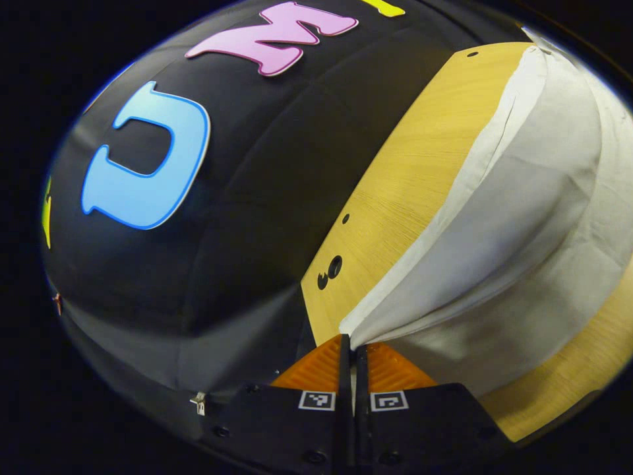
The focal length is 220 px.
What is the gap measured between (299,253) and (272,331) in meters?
0.257

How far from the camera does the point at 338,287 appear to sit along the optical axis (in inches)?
14.92

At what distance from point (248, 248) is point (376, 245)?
0.279m

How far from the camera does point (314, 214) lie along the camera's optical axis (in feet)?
1.586

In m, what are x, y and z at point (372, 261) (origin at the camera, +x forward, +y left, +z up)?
(0.317, -0.087, -0.043)

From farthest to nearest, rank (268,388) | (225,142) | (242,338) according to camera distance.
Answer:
(242,338)
(225,142)
(268,388)

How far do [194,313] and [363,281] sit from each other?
421 mm

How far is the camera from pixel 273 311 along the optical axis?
53.2cm

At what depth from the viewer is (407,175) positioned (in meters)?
0.325

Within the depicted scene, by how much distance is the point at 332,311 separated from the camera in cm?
36.5

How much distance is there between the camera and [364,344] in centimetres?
10.9

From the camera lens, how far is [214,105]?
0.990ft

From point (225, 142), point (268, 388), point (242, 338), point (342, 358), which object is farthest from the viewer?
point (242, 338)

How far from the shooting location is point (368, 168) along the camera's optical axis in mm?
478

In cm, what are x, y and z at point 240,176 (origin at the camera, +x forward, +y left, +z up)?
(37.9, 15.3, 13.3)

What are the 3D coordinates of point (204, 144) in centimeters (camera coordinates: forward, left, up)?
(31.7, 21.6, 19.0)

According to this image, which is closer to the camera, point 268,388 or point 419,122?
point 268,388

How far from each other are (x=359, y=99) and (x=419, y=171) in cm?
28.5

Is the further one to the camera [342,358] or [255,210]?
[255,210]

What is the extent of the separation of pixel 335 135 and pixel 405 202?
24.6cm

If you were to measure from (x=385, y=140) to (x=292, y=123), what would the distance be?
0.774ft

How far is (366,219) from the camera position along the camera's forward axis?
388 mm

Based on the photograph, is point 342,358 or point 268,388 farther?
point 342,358
